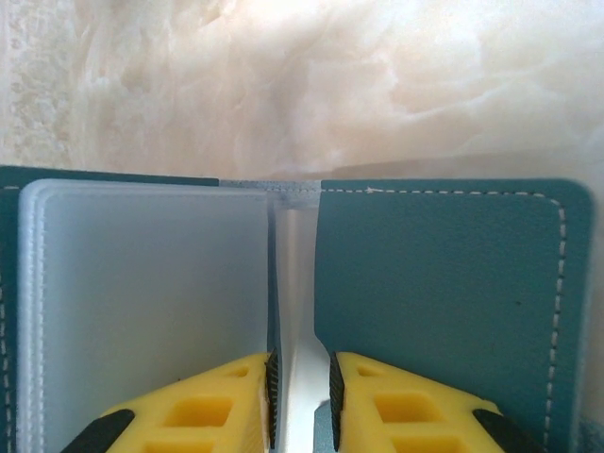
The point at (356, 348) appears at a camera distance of 9.2 centimetres.
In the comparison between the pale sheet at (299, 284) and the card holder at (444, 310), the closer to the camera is the card holder.
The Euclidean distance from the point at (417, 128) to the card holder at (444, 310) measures 4.0 centimetres.
